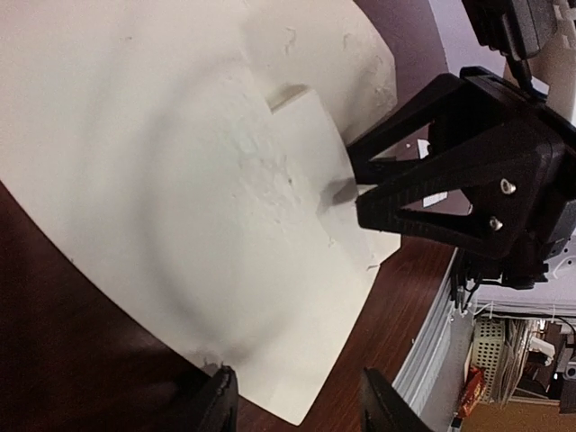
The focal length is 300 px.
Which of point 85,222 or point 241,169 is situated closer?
point 85,222

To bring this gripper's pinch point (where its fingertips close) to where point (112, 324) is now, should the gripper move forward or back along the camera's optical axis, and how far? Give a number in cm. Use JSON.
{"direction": "back", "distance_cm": 2.2}

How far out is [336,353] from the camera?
156mm

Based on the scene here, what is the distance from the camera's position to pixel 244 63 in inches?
4.14

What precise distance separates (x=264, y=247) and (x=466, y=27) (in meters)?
0.643

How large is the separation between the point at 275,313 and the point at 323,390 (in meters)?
0.066

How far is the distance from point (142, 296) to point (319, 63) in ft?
0.421

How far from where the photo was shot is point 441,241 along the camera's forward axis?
0.125m

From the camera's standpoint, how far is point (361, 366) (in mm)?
182

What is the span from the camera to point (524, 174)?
0.292 feet

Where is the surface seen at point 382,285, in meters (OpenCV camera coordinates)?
(0.061, 0.042, 0.203)

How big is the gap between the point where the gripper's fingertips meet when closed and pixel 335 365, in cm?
7.2

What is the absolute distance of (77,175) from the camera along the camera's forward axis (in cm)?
6.4

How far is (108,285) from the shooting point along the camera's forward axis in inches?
2.77

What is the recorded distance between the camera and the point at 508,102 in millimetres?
104

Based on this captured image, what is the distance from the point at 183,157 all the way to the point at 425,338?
31.1 centimetres

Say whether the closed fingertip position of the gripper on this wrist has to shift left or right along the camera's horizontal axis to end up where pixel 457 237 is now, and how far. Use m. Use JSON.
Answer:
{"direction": "right", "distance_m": 0.071}

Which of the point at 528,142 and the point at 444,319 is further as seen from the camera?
the point at 444,319

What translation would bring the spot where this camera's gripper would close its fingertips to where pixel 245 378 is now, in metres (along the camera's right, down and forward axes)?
(-0.021, 0.007, 0.014)

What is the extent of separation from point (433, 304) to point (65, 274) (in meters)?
0.349

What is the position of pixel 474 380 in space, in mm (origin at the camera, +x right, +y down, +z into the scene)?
(464, 402, 624)

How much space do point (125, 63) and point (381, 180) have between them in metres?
0.130

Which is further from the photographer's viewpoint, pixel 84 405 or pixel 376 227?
pixel 376 227

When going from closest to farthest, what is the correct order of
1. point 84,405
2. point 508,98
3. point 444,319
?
point 84,405 < point 508,98 < point 444,319

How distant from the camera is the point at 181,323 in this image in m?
0.088

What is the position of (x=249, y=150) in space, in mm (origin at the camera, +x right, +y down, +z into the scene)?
(-17, -28, 109)

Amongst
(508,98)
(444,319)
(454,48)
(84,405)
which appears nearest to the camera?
(84,405)
